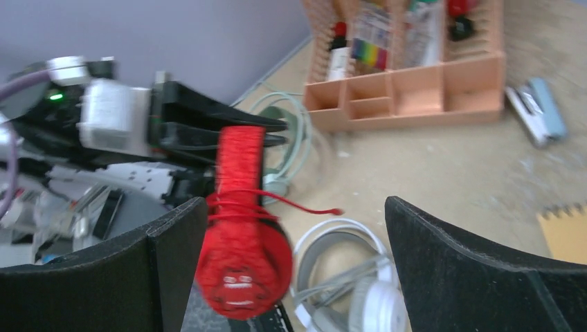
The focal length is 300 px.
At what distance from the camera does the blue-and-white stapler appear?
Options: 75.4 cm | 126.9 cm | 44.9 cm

44.9 cm

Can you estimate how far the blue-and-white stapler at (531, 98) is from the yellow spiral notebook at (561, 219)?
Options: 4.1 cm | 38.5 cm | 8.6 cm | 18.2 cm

18.2 cm

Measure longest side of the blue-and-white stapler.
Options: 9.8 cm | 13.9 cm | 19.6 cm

9.8 cm

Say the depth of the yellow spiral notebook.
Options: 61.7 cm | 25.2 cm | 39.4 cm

39.4 cm

